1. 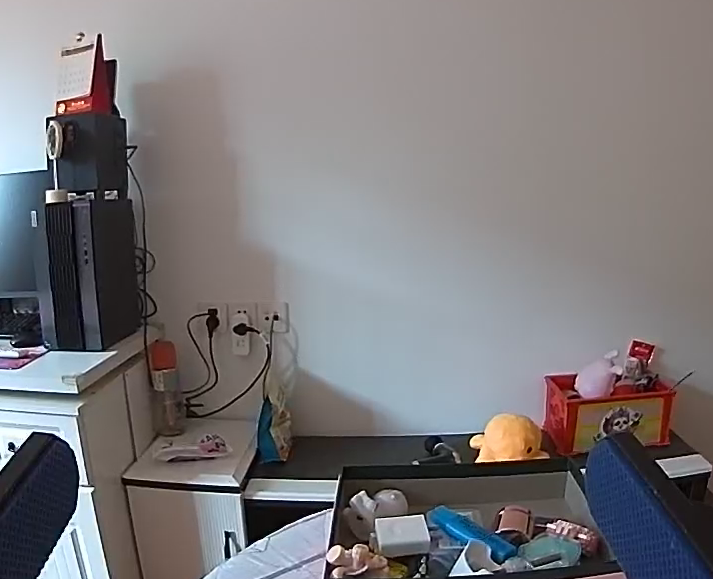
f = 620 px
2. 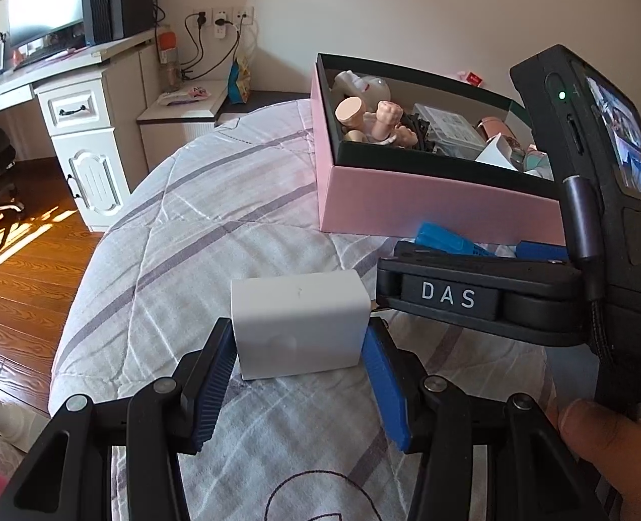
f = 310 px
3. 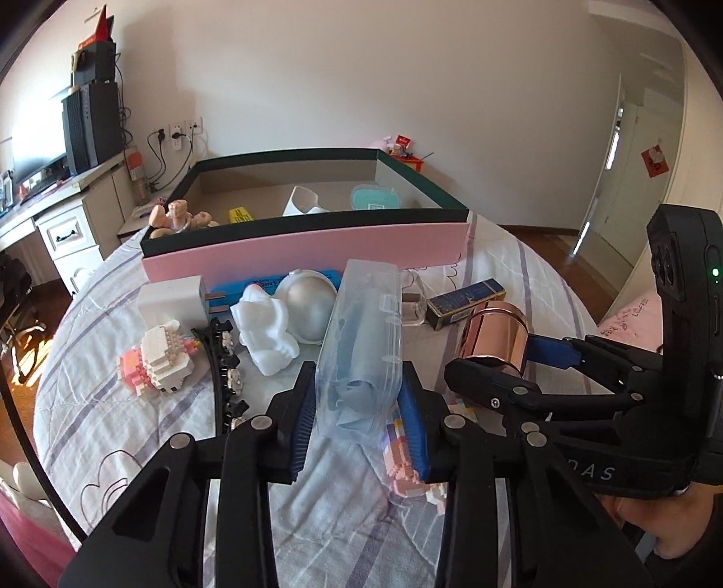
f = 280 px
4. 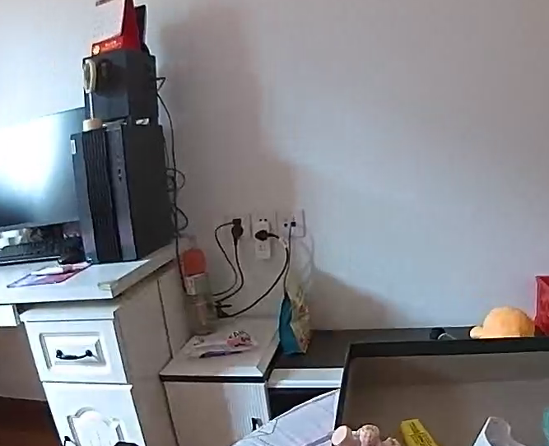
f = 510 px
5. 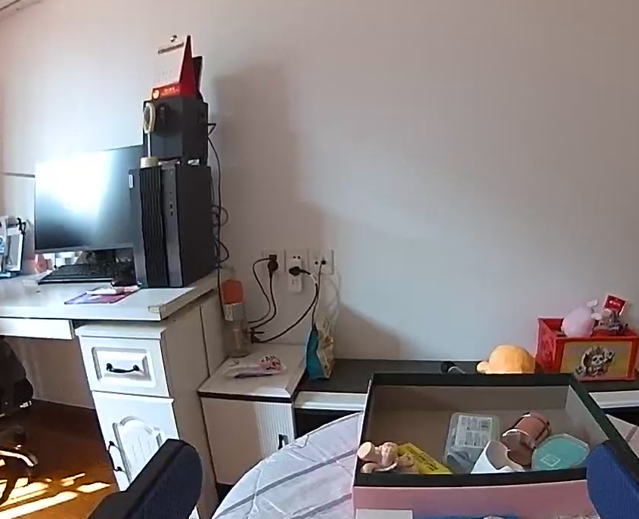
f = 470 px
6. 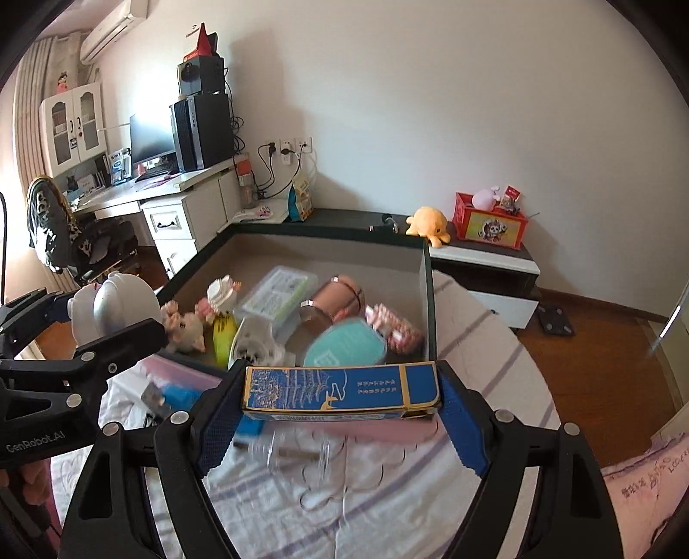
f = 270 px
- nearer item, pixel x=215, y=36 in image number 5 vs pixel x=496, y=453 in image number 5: pixel x=496, y=453 in image number 5
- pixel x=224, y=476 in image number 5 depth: 1.4 meters
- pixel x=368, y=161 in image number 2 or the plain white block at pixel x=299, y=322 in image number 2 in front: the plain white block at pixel x=299, y=322 in image number 2
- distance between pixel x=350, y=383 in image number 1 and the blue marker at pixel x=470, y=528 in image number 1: 1.2 meters
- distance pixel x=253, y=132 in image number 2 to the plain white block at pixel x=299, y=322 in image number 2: 0.2 meters
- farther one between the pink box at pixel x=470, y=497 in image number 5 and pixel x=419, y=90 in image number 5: pixel x=419, y=90 in image number 5
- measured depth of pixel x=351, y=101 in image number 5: 1.5 meters
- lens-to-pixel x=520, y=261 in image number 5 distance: 1.5 meters
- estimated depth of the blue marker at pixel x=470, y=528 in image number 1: 0.6 meters
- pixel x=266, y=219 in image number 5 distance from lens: 1.6 meters
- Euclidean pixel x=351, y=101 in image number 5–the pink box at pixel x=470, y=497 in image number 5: 1.4 meters
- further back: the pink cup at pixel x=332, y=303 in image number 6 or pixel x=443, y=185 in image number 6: pixel x=443, y=185 in image number 6
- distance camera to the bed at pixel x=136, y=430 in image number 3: 0.1 meters
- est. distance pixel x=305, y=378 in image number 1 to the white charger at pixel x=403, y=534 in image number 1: 1.2 meters
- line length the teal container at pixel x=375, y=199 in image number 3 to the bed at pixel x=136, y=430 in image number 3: 0.3 meters
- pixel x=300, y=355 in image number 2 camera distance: 0.1 meters
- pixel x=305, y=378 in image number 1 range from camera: 1.7 meters
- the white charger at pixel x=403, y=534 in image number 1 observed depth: 0.6 meters
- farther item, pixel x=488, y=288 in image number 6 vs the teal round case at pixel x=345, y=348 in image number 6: pixel x=488, y=288 in image number 6
